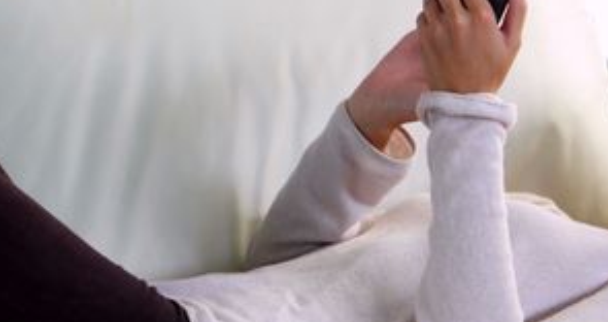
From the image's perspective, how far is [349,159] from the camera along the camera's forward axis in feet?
6.21

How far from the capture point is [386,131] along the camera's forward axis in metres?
1.89

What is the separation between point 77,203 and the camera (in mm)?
1950

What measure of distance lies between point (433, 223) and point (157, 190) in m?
0.42

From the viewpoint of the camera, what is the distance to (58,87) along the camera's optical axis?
76.8 inches

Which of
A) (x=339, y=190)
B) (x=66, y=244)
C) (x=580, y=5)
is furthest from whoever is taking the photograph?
(x=580, y=5)

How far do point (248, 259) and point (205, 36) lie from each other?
0.80 ft

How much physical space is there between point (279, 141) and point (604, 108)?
454mm

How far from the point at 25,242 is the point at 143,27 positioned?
19.2 inches

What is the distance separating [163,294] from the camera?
1.80 m

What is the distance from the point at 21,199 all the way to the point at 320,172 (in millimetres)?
400

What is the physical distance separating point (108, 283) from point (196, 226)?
0.40 m

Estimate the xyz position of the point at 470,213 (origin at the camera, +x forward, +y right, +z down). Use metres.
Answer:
(1.63, 0.14, 0.05)

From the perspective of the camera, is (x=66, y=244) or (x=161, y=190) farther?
(x=161, y=190)

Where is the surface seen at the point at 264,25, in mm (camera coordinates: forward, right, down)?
(2069, -43, -147)

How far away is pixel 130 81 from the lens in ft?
6.52

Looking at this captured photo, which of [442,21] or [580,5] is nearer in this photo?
[442,21]

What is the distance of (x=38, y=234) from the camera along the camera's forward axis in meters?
1.58

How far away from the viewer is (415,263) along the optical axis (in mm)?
1825

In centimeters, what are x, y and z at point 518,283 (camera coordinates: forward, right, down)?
(180, 20, 12)

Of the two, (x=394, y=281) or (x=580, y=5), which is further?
(x=580, y=5)

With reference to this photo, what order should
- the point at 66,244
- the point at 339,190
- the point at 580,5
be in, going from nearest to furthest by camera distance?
the point at 66,244 < the point at 339,190 < the point at 580,5

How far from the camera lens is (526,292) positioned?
180 cm
